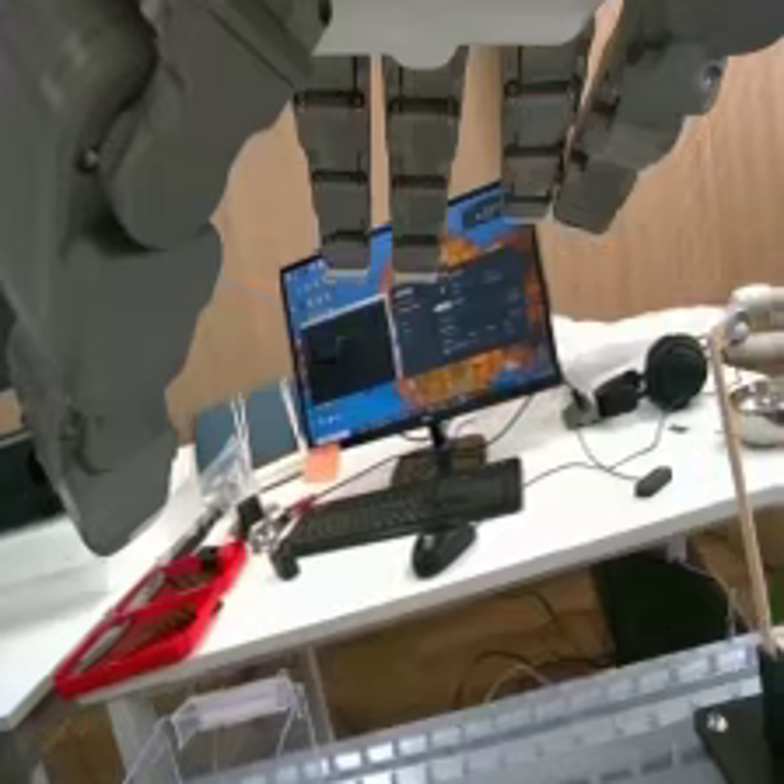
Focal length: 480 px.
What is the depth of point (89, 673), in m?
0.683
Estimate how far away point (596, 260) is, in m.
2.400
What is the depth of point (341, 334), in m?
1.029
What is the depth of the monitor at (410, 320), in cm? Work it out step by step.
Physical size: about 53.7 cm
Endpoints: (295, 356), (545, 279)
Size in the image = sqrt((545 - 295)^2 + (356 - 279)^2) = 262 px
Depth = focal length * physical size / size in the image = 480 * 53.7 / 262 = 98.4 cm
